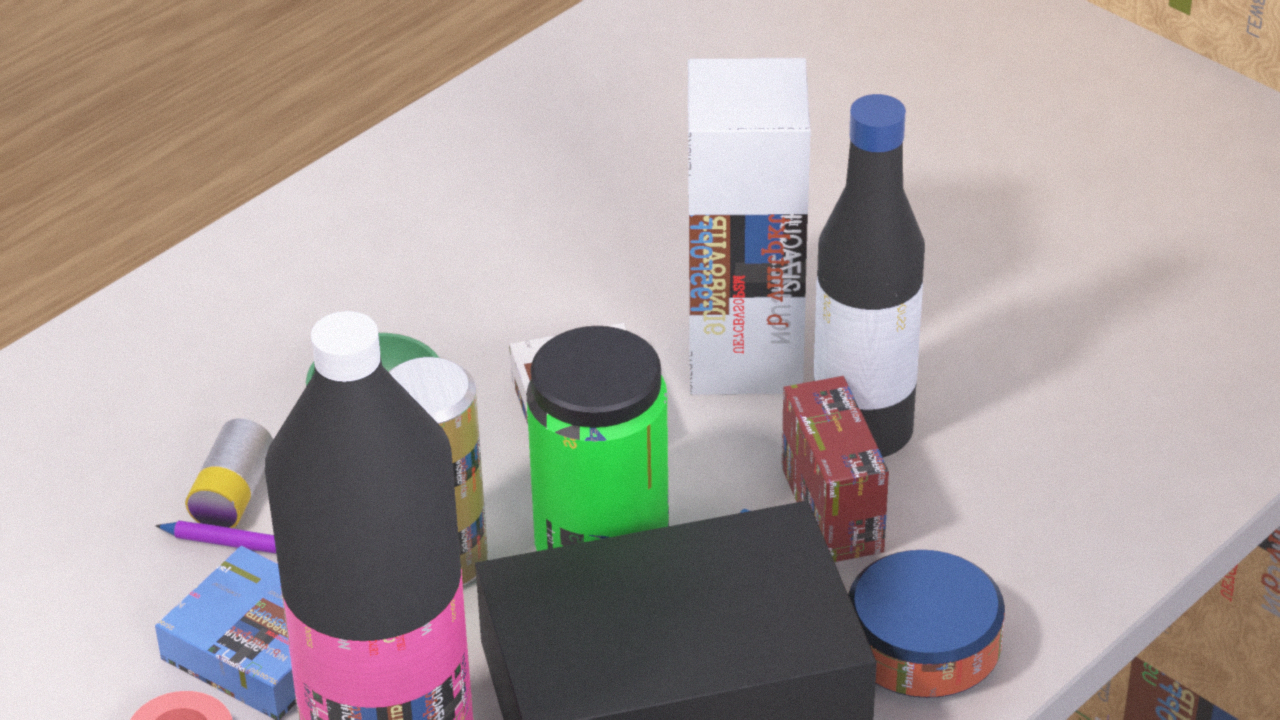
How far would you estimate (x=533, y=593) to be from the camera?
1.53m

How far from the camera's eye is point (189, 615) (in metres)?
1.57

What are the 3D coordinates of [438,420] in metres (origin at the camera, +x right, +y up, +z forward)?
(-0.107, -0.032, 1.533)

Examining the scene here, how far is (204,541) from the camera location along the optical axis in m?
1.65

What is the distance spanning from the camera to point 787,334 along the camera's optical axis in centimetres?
170.8

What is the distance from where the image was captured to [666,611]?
1519 millimetres

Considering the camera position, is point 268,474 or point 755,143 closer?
point 268,474

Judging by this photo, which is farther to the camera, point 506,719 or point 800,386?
point 800,386

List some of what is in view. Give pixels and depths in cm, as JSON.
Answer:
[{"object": "bottle", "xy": [873, 278], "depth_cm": 160.4}]

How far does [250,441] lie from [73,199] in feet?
5.08

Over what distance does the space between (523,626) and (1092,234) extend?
20.97 inches

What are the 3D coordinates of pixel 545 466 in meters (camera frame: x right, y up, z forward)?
(-0.051, -0.058, 1.572)

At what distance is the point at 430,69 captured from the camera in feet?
10.91

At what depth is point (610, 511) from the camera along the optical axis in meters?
1.58

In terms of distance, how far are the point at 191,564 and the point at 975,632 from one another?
1.456 feet

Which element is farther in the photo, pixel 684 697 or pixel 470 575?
pixel 470 575

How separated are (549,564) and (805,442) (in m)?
0.17

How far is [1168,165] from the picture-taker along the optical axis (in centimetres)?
190.2
